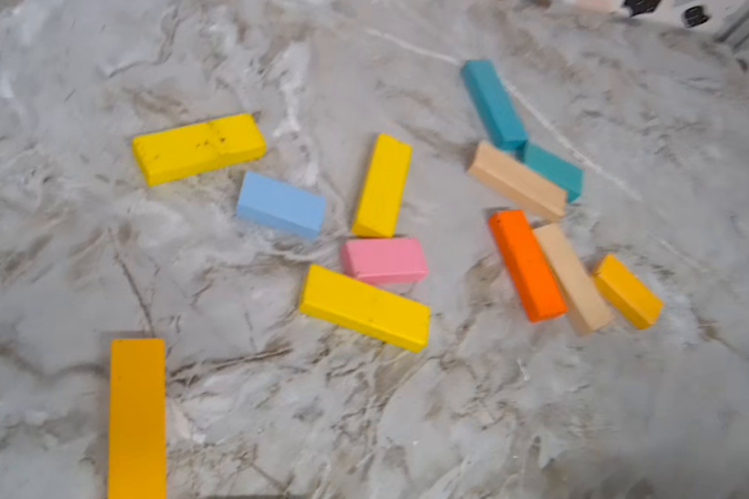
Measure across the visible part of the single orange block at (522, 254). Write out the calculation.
Real size ≈ 8.9 cm
Edges: (504, 211), (550, 319)
Apparent size = √((550 − 504)² + (319 − 211)²) = 117 px
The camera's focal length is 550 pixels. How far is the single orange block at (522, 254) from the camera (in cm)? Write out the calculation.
Depth = focal length × real size / apparent size = 550 × 8.9 / 117 = 41.8 cm
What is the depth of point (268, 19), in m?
0.477
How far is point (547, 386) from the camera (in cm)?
41.2
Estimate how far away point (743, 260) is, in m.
0.549
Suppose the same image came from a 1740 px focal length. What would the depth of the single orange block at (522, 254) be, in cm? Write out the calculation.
Depth = focal length × real size / apparent size = 1740 × 8.9 / 117 = 132.4 cm
